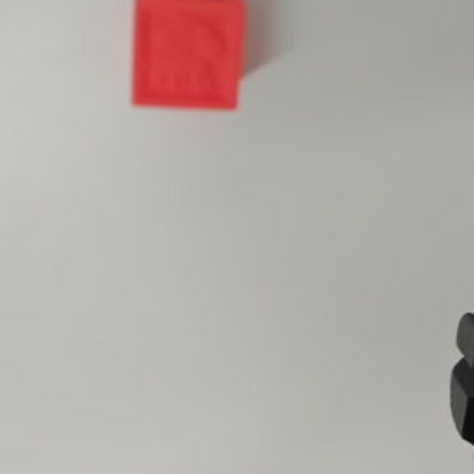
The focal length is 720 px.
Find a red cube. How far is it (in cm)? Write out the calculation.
Pixel: (189, 34)
Edge pixels: (135, 46), (242, 51)
Size in pixels = √((242 − 135)² + (51 − 46)²) = 107 px
Actual size ≈ 5.3 cm
Depth = focal length × actual size / size in pixels = 720 × 5.3 / 107 = 35.7 cm
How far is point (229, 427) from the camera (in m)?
0.48
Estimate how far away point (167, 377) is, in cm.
46.8
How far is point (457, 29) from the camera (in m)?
0.40
